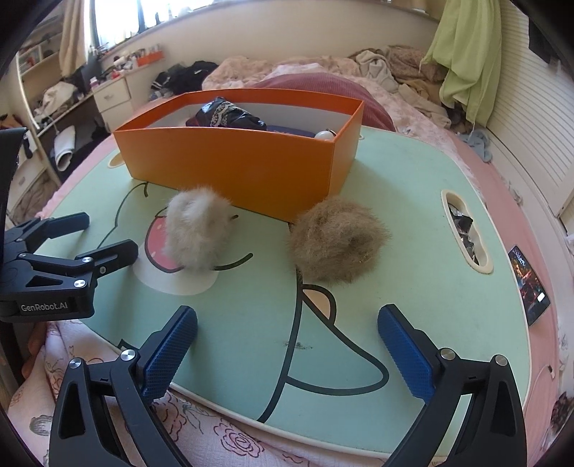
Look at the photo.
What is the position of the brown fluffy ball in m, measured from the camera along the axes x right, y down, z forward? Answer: (0.025, -0.001, 0.111)
